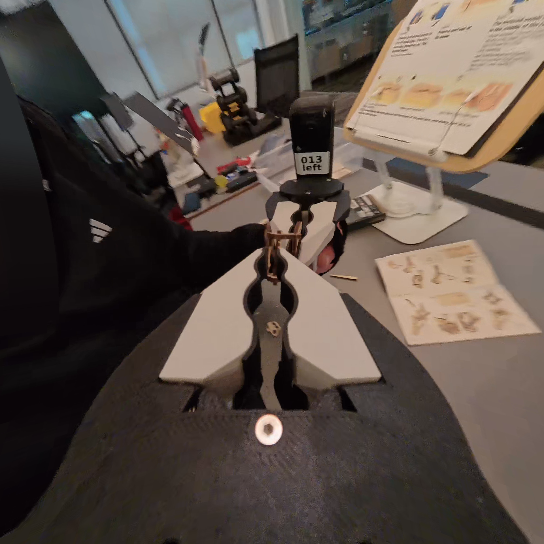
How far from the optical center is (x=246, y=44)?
13.712 ft

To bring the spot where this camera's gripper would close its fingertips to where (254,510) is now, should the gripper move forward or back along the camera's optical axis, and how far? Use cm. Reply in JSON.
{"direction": "back", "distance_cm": 11.3}

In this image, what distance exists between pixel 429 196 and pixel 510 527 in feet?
2.111

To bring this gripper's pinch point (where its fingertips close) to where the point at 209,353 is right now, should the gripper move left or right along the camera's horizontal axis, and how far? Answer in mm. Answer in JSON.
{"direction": "left", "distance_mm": 20}

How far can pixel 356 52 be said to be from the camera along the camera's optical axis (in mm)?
4470

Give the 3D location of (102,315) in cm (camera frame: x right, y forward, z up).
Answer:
(-19.2, 25.9, -4.9)

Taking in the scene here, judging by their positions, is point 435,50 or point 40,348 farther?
point 435,50

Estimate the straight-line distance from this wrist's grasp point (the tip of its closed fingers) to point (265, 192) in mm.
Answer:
711

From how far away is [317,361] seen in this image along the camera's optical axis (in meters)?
0.068

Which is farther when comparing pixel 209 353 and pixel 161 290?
pixel 161 290

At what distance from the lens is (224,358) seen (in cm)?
6.8

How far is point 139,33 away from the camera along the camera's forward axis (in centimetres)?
357.4

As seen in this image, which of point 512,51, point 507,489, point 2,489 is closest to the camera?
point 2,489

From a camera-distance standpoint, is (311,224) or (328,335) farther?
(311,224)

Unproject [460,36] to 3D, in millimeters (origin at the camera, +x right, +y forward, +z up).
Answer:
(297, 359, 371)

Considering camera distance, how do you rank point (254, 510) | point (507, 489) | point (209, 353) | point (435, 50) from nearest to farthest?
point (254, 510) < point (209, 353) < point (507, 489) < point (435, 50)

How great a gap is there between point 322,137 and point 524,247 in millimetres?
428

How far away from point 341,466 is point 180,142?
3.876 ft

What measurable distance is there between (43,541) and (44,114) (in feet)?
1.312

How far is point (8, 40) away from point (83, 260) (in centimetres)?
387.0

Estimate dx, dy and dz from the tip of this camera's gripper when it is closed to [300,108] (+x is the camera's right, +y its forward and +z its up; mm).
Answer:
(27, 69, 144)

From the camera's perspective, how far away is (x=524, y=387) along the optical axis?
27.6cm

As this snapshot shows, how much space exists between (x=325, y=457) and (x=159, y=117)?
135.9cm

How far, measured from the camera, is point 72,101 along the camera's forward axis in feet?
8.704

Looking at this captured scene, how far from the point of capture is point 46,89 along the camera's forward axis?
251.7 centimetres

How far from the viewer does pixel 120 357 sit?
0.262 meters

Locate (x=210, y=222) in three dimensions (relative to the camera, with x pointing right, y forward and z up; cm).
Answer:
(-20.9, 77.5, 16.9)
